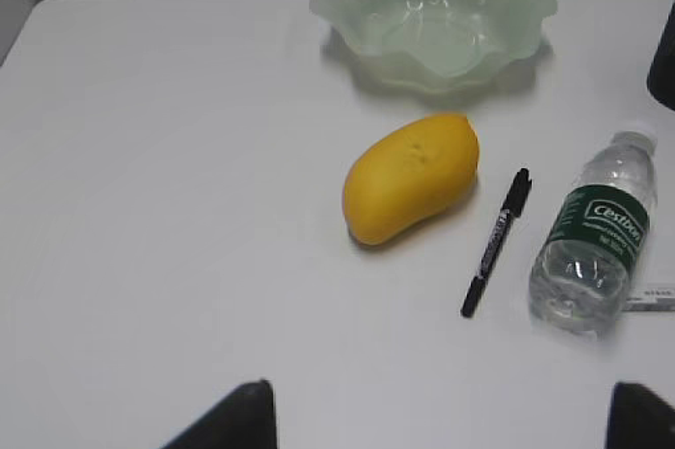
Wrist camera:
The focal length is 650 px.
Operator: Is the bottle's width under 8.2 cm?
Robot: Yes.
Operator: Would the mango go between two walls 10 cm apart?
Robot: Yes.
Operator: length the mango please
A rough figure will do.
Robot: 11 cm.
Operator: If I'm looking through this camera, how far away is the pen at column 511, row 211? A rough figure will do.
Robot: 47 cm.
